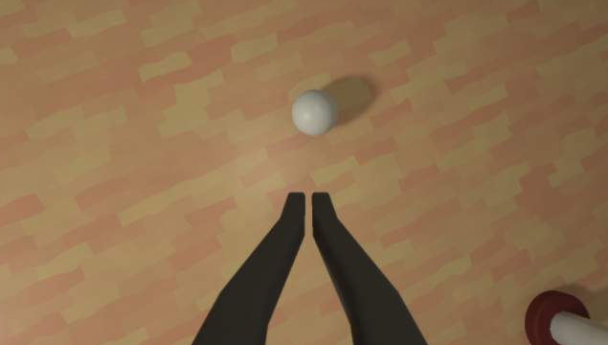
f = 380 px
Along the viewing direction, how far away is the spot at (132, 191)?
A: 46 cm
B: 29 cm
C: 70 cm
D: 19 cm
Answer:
A
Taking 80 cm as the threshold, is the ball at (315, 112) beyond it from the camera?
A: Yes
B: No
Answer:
B
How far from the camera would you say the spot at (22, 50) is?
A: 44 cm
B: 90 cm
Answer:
A
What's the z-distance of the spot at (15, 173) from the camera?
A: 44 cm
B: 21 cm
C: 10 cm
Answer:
A
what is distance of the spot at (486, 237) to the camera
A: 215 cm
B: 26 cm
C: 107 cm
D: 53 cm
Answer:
D
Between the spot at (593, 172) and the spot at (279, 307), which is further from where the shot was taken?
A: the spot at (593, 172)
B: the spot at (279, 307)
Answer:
A
